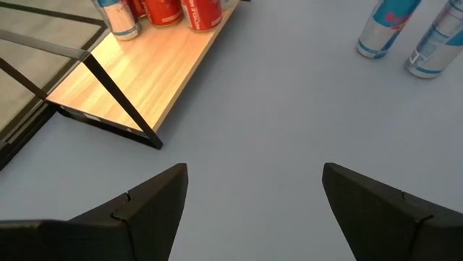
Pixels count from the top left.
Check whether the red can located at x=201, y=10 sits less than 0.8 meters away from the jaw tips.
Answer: yes
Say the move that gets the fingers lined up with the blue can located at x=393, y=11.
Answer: right 0.212 meters, then up 0.105 meters
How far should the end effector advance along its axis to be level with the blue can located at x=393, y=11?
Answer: 0.267 meters
